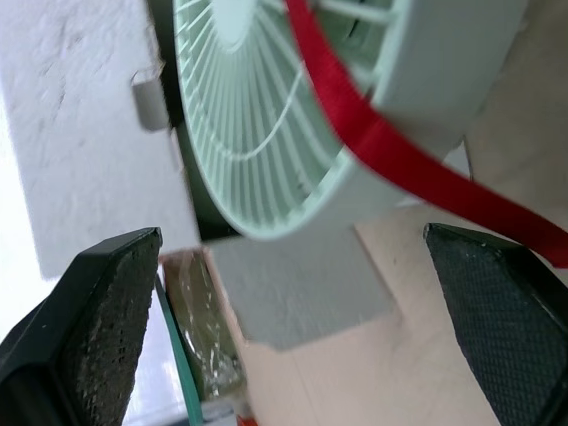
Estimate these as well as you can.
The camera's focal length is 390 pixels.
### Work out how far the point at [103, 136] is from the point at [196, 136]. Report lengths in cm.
approx. 4.9 cm

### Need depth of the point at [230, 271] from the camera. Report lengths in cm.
approx. 19.4 cm

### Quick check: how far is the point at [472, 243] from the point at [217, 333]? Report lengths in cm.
approx. 52.7 cm

